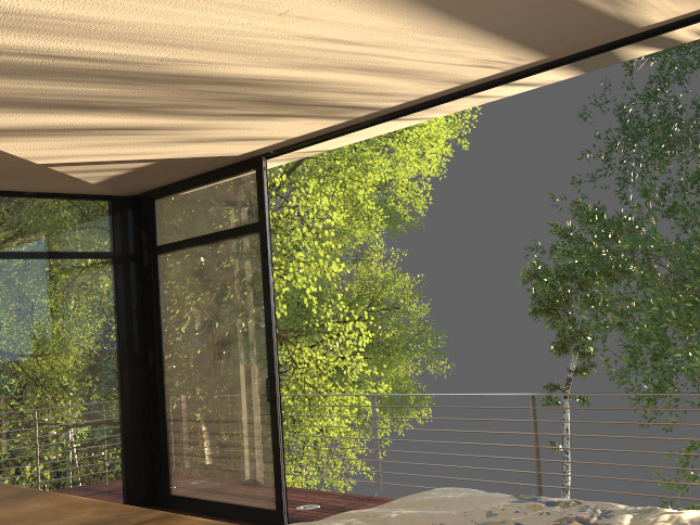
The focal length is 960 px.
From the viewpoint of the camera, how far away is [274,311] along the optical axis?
6.56 meters

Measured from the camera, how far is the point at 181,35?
9.52ft

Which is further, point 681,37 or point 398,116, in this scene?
point 398,116

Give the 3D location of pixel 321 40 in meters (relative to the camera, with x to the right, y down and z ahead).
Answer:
(-0.09, -0.75, 3.27)

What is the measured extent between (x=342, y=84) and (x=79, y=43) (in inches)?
62.7

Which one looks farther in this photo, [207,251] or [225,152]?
[207,251]

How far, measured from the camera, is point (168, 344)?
7710 mm

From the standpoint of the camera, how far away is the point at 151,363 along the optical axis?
315 inches

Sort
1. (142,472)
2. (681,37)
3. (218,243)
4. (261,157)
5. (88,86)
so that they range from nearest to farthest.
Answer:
(88,86), (681,37), (261,157), (218,243), (142,472)

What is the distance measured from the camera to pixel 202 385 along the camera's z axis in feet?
24.0

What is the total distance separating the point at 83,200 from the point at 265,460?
267 cm

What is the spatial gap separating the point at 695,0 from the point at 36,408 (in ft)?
18.8

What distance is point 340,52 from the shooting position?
3.53 meters

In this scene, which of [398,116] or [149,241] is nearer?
[398,116]

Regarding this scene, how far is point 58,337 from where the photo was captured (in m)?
7.64

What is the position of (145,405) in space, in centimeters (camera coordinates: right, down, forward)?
(-161, 114, 799)

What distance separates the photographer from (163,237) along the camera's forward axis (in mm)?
7768

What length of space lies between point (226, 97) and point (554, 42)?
1403 millimetres

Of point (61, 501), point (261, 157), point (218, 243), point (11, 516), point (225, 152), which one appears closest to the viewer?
point (11, 516)

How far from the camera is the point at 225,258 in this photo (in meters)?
7.03

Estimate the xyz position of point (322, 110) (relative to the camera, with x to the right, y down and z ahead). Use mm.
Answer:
(-132, -777, 4954)

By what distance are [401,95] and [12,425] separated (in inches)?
165

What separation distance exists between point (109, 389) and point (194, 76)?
4.77m
